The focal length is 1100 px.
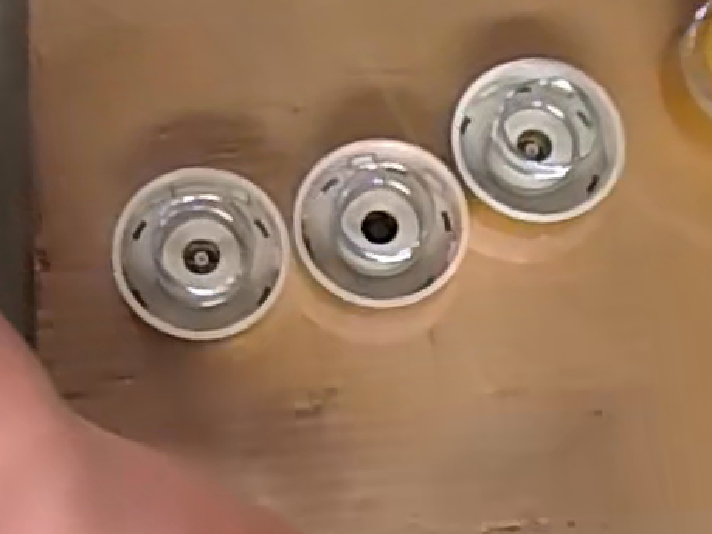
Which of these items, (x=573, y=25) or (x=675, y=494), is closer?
(x=675, y=494)

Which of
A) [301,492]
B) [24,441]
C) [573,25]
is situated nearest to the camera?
[24,441]

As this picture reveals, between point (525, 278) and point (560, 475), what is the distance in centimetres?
8.0

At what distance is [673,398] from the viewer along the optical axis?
446 millimetres

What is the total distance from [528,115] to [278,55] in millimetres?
110

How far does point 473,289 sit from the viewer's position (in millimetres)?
453

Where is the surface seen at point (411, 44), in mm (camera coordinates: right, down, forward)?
(23, -96, 481)

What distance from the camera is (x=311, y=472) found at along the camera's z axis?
43.1 cm

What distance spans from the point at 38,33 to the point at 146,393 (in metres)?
0.160

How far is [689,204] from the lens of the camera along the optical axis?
1.533ft

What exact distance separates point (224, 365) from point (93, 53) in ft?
0.473

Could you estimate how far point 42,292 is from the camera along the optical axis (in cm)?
43.8

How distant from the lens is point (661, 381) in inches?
17.64

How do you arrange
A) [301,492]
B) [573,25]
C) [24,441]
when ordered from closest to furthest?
[24,441] → [301,492] → [573,25]

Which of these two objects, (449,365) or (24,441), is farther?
(449,365)

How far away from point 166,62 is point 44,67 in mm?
52

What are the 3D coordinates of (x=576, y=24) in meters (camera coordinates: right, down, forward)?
(0.094, -0.104, 0.488)

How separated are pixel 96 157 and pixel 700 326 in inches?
10.04

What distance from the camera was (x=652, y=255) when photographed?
1.513ft

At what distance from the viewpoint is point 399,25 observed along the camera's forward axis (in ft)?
1.586

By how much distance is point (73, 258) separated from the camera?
44.2 centimetres

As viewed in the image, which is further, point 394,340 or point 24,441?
point 394,340

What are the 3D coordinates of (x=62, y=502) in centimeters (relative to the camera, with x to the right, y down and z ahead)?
(-9.1, 7.3, 33.6)
